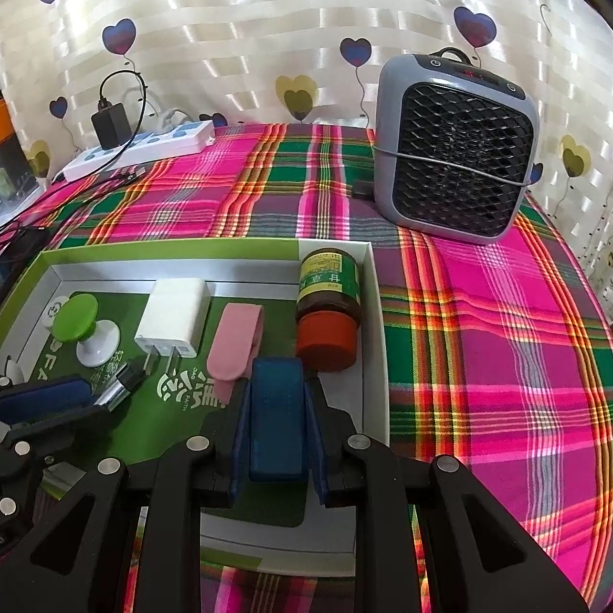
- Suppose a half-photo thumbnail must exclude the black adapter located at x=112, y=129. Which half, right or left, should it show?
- Right
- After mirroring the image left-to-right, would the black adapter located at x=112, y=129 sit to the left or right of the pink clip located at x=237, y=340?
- Right
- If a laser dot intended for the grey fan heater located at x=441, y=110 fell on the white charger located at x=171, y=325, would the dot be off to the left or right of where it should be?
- Left
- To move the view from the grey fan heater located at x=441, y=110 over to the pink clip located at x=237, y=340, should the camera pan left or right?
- Left
